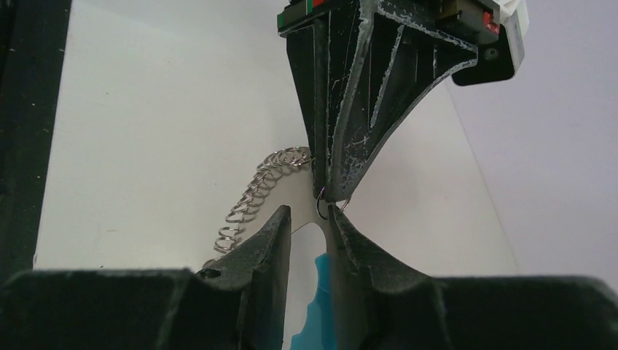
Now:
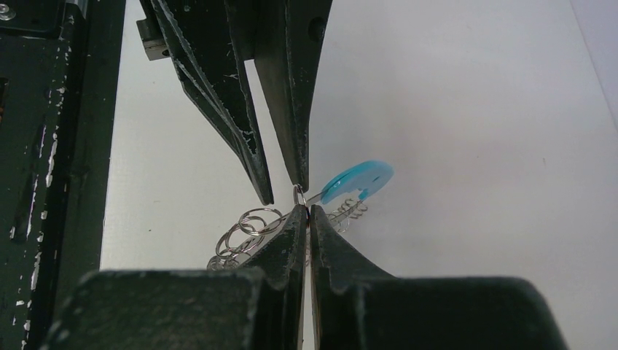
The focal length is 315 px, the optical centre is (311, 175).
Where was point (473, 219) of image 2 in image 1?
[408, 246]
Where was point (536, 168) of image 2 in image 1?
[443, 204]
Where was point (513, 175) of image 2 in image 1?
[429, 209]
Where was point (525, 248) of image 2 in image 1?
[445, 270]
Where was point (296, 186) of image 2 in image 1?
moved
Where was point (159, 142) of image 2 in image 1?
[113, 161]
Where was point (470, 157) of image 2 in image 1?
[400, 193]
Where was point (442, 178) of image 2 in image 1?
[383, 210]
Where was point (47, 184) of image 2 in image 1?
out of view
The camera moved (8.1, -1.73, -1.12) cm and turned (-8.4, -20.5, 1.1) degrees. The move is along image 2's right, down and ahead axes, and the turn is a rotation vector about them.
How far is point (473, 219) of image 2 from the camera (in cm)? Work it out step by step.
Same point in image 1: (408, 246)
Lens distortion: small
With the camera's turn undone = (408, 246) rotated by (8.4, 20.5, -1.1) degrees = (550, 204)
Shift in x = 550 - 473 = 77 px
Pixels from centre = 550 - 311 = 239 px
Depth = (focal length * move right - pixels from centre * move ahead) / shift = (315 * 8.1 - 239 * (-1.12)) / 77 = (2551.5 - (-267.68)) / 77 = 2819.18 / 77 = 36.6 cm
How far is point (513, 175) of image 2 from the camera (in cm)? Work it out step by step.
Same point in image 1: (429, 209)
Lens distortion: small
With the camera's turn undone = (429, 209) rotated by (8.4, 20.5, -1.1) degrees = (584, 161)
Shift in x = 584 - 513 = 71 px
Pixels from centre = 584 - 311 = 273 px
Depth = (focal length * move right - pixels from centre * move ahead) / shift = (315 * 8.1 - 273 * (-1.12)) / 71 = (2551.5 - (-305.76)) / 71 = 2857.26 / 71 = 40.2 cm
